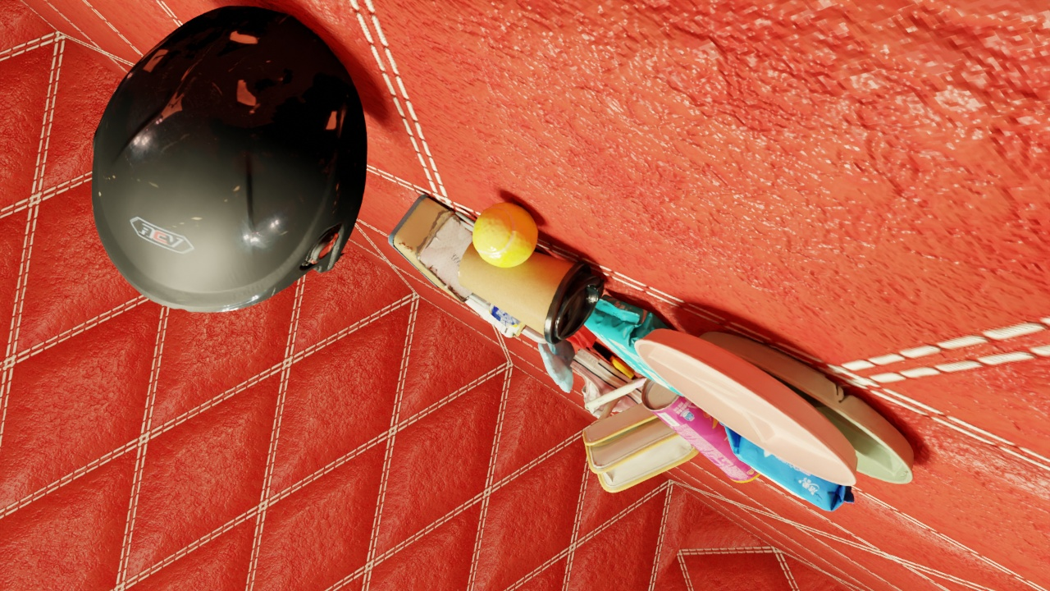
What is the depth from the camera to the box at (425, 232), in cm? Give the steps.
Edges: (392, 231), (471, 294)
True span across the view ≈ 14.1 cm
Span in pixels = √((471 − 392)² + (294 − 231)²) = 101 px
Focal length ≈ 750 px
Distance = focal length × true span / span in pixels = 750 × 14.1 / 101 = 104.7 cm
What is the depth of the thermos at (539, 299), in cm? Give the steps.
Edges: (468, 246), (585, 321)
True span across the view ≈ 14.9 cm
Span in pixels = √((585 − 468)² + (321 − 246)²) = 139 px
Distance = focal length × true span / span in pixels = 750 × 14.9 / 139 = 80.4 cm
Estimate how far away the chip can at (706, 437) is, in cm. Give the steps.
Edges: (645, 383), (756, 477)
True span across the view ≈ 19.9 cm
Span in pixels = √((756 − 645)² + (477 − 383)²) = 145 px
Distance = focal length × true span / span in pixels = 750 × 19.9 / 145 = 102.9 cm
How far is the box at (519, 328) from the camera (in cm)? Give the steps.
Edges: (464, 301), (593, 343)
True span across the view ≈ 20.7 cm
Span in pixels = √((593 − 464)² + (343 − 301)²) = 136 px
Distance = focal length × true span / span in pixels = 750 × 20.7 / 136 = 114.2 cm
